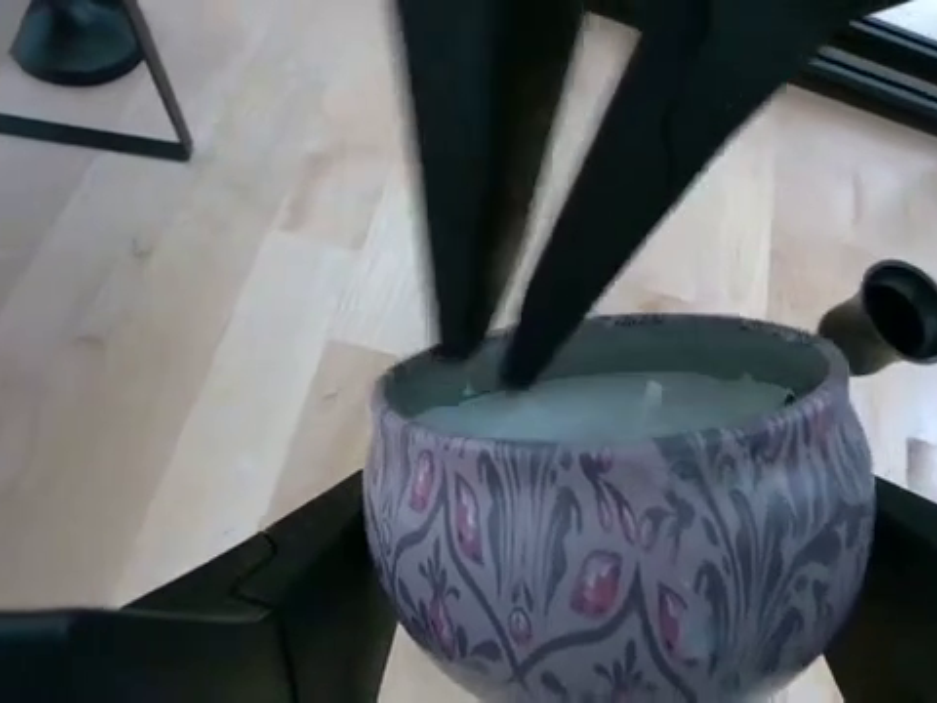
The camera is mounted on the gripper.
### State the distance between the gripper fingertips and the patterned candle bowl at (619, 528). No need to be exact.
5 cm in a straight line.

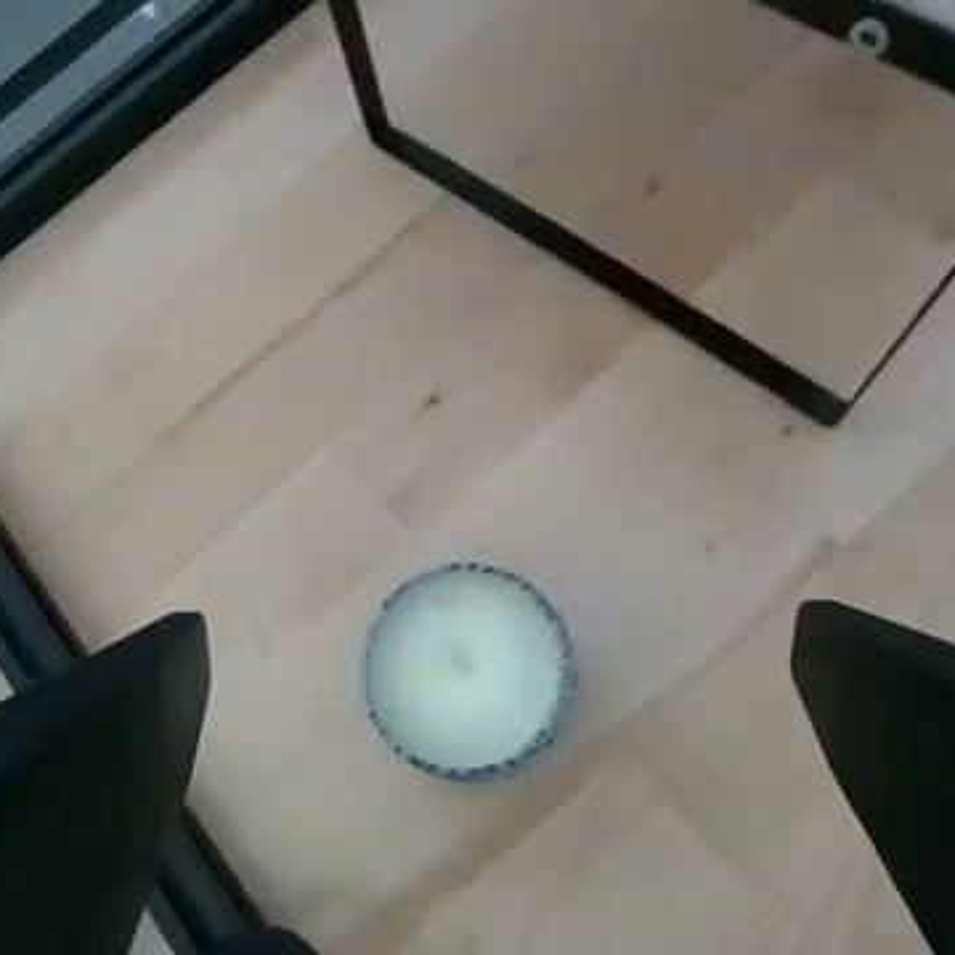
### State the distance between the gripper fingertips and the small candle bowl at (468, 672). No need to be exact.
15 cm in a straight line.

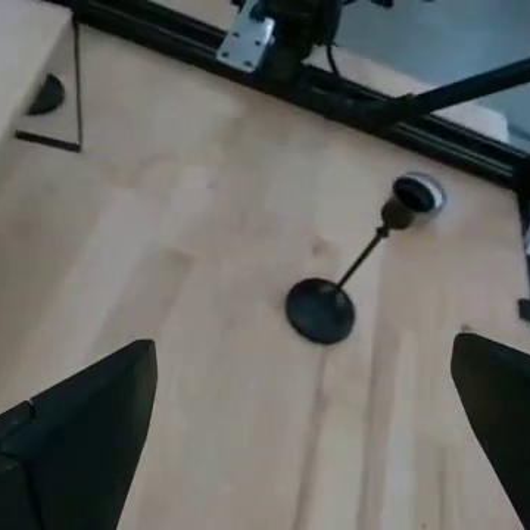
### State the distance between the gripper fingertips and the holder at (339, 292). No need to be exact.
35 cm in a straight line.

